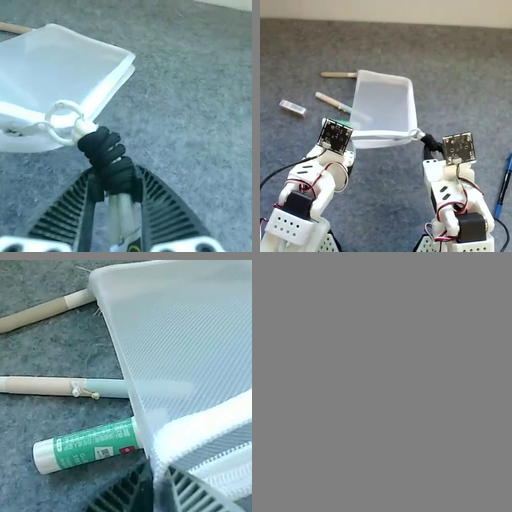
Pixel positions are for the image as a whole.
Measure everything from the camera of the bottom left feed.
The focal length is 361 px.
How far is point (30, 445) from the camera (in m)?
0.223
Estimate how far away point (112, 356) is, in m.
0.252
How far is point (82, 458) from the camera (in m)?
0.203
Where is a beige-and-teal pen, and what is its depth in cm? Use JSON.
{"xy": [54, 385], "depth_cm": 23.1}
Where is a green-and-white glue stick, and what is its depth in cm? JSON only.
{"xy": [86, 445], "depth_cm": 20.1}
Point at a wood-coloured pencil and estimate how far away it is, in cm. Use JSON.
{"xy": [38, 313], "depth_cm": 26.9}
